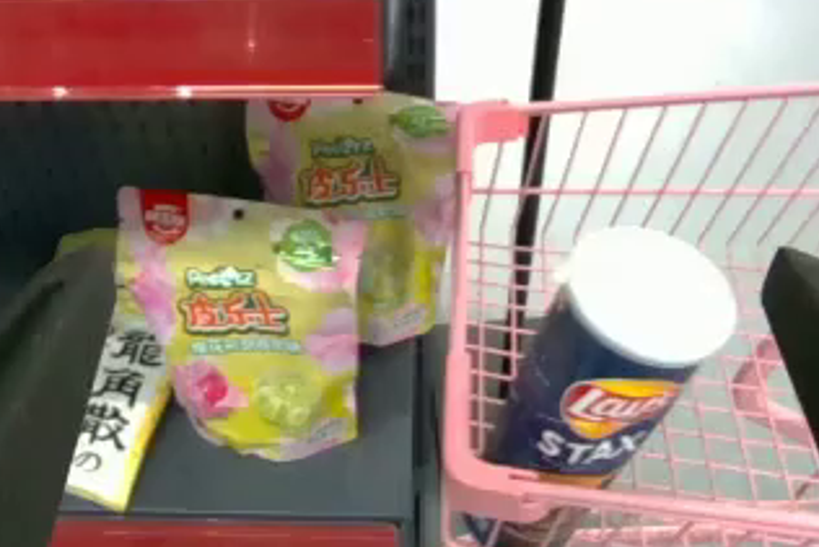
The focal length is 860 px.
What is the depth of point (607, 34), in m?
2.125
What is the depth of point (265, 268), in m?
0.560
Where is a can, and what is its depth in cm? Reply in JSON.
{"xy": [641, 317], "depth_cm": 34.2}
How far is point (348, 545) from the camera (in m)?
0.630
